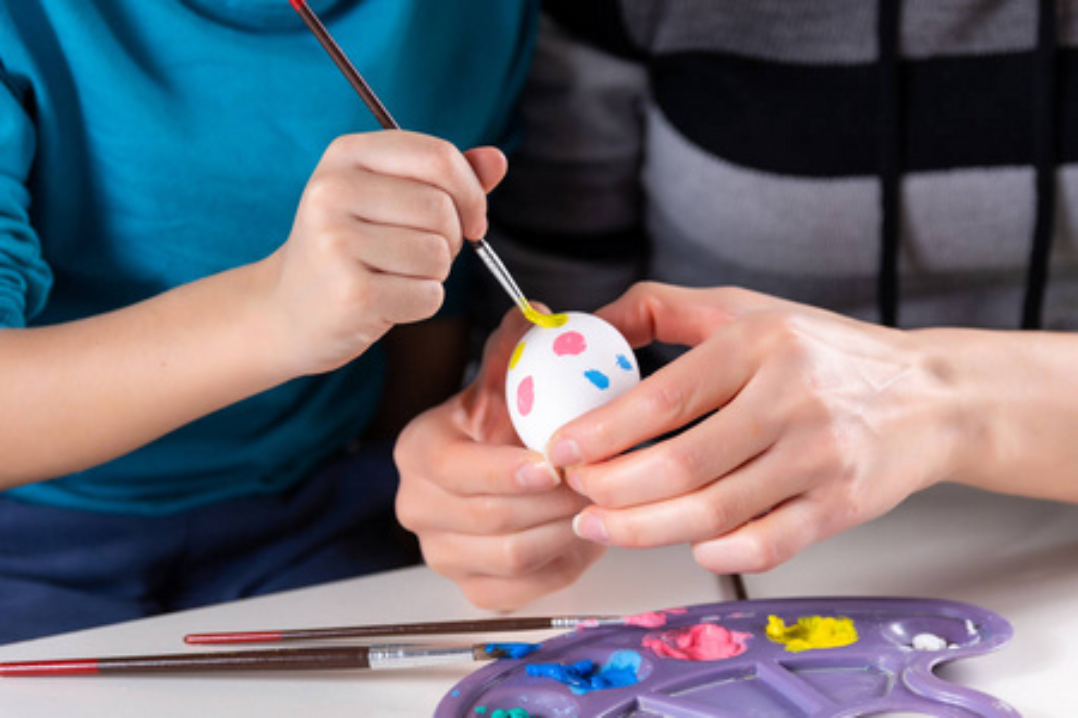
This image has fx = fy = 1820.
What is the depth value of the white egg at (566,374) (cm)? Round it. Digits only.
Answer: 62
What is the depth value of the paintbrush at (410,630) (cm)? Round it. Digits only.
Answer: 63
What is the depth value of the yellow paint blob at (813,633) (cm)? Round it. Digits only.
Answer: 61
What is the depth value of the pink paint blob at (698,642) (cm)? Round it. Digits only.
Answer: 61
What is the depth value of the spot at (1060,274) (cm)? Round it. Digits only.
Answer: 82
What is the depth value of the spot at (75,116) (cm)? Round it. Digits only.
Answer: 73
